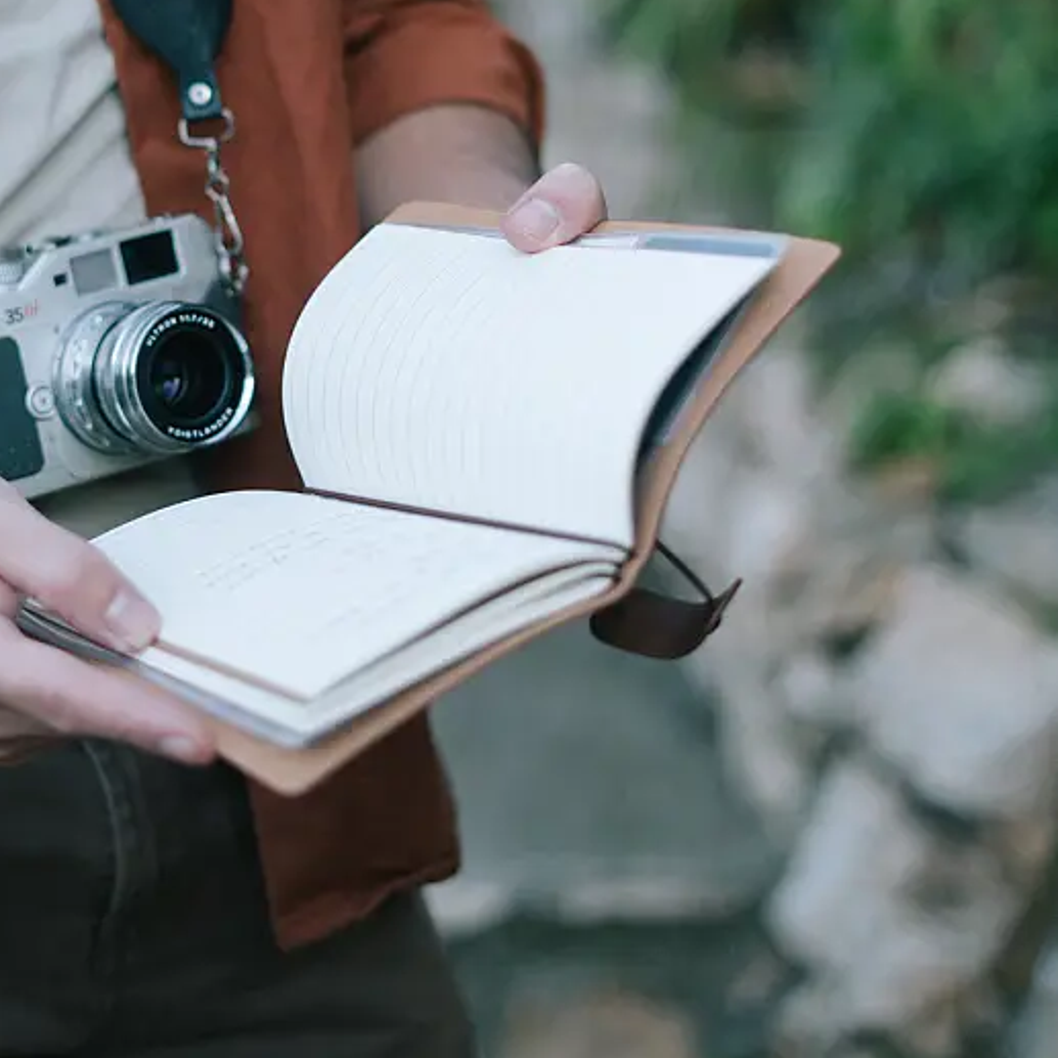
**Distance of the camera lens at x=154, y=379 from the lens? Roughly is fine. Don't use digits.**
one hundred eleven centimetres

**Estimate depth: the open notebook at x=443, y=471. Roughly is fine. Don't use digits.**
one hundred three centimetres

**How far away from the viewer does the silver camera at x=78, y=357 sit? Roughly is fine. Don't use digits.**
one hundred twelve centimetres

